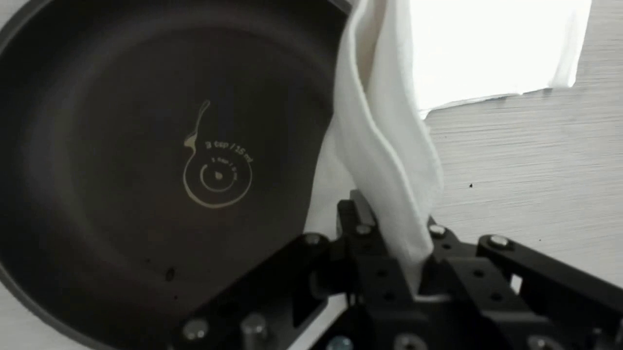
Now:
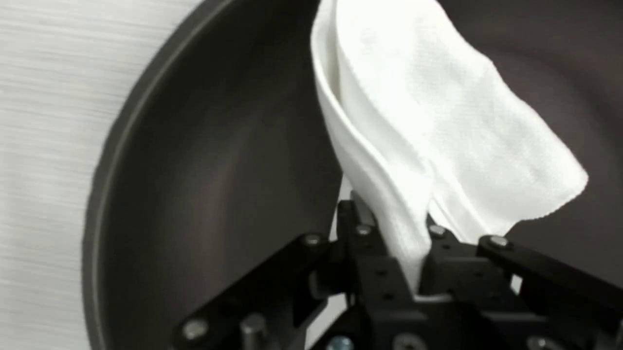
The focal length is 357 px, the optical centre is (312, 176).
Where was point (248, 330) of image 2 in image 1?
on the gripper
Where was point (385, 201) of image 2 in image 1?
moved
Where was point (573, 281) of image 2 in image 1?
on the gripper
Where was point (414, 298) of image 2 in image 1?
on the gripper
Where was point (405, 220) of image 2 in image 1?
moved
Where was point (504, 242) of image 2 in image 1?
on the gripper
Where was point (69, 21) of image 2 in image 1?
out of view
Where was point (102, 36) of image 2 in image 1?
out of view
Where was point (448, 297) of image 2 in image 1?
on the gripper
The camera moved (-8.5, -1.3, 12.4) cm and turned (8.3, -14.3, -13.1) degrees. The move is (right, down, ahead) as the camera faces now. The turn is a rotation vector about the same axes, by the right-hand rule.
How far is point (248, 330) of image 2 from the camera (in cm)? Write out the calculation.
Same point in image 1: it moves with the camera, so can't triangulate
Estimated depth ≈ 8.3 cm
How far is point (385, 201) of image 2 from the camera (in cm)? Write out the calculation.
Same point in image 1: it moved, so can't triangulate
Estimated depth ≈ 13.3 cm
